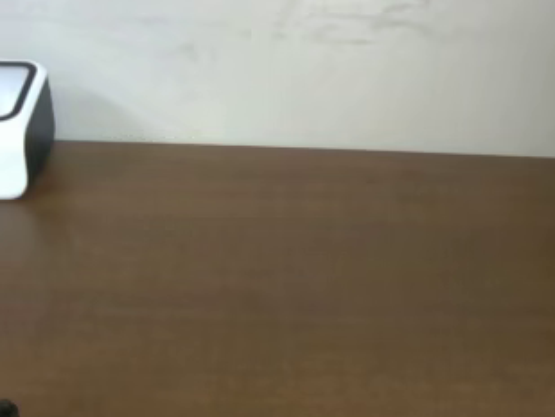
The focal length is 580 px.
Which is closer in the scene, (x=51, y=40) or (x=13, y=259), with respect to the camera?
(x=13, y=259)

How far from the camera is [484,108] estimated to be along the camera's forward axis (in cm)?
60.2

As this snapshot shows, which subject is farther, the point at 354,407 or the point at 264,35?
the point at 264,35

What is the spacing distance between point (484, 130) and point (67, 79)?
0.435 metres

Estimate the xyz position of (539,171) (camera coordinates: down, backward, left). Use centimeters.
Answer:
(-3.8, -59.2, -27.2)

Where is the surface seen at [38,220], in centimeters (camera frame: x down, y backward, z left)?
(1.0, -48.3, 19.4)

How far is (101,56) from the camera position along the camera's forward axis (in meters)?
0.588

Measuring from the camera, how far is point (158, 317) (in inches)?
14.83

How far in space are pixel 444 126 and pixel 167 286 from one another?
35.5 cm

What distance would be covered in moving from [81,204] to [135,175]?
0.217ft

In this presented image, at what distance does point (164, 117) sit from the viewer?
2.025 ft

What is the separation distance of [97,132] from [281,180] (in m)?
0.213

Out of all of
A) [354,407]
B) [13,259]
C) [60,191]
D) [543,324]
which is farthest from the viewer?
[60,191]

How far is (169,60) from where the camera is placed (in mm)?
587

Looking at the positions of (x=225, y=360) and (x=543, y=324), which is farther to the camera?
(x=543, y=324)

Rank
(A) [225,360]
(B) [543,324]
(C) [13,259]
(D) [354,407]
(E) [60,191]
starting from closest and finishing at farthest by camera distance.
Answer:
(D) [354,407], (A) [225,360], (B) [543,324], (C) [13,259], (E) [60,191]

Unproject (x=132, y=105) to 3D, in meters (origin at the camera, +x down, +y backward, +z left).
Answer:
(-0.107, -0.611, 0.150)

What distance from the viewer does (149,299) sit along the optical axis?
394mm

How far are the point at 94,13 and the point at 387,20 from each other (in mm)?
281

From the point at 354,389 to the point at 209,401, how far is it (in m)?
0.081

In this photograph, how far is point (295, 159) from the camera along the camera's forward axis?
0.602m

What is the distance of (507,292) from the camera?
407 millimetres

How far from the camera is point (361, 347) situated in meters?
0.355
